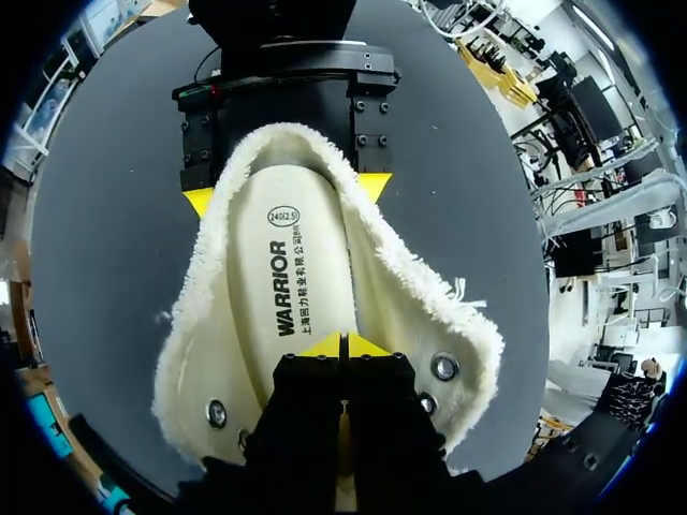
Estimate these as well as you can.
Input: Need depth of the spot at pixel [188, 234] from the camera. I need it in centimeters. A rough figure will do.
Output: approx. 12 centimeters
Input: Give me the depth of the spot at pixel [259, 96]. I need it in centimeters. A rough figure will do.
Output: approx. 15 centimeters
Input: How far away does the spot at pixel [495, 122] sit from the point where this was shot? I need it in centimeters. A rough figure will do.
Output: approx. 21 centimeters
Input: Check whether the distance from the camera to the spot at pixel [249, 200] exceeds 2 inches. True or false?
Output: true
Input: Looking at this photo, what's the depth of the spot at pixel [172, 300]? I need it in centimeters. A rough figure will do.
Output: approx. 12 centimeters
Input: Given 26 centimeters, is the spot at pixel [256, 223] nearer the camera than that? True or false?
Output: true
